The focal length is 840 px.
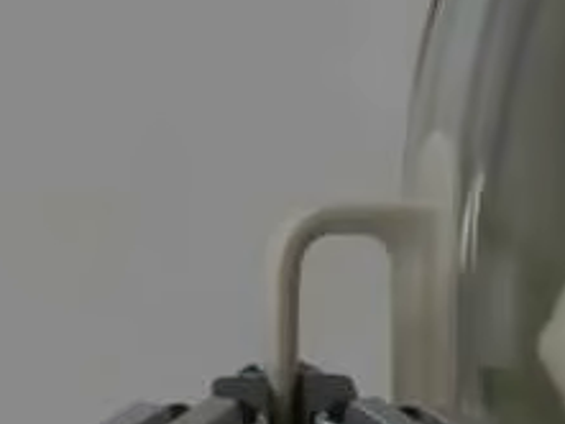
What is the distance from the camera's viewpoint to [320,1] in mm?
548

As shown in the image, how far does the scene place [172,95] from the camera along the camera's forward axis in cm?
54.6

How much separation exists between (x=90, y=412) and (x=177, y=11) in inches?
10.43

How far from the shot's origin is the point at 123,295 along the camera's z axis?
0.543m

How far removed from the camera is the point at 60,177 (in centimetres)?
54.4

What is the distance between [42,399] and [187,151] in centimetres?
18.4

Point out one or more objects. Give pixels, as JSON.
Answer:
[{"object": "cover", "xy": [550, 88]}]

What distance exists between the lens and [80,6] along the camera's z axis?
538 millimetres

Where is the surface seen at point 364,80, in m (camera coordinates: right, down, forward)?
(0.052, -0.086, 0.549)

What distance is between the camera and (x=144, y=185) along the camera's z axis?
1.792 ft

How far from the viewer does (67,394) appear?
53.8 cm

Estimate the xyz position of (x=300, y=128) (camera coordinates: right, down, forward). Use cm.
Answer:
(1.1, -5.5, 54.9)

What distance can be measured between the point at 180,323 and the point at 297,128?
5.78 inches

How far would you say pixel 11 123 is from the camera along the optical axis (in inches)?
21.28
